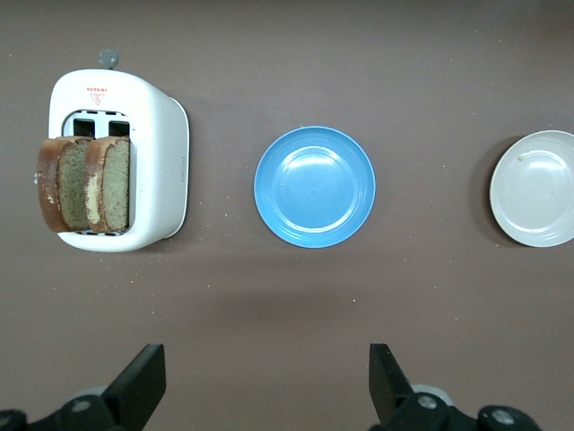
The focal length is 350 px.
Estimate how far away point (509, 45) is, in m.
0.574
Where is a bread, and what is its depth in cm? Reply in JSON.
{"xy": [63, 154], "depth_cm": 35.7}
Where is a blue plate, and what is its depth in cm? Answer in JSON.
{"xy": [314, 188], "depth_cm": 58.6}
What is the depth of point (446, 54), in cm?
57.2
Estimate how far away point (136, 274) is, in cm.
59.6
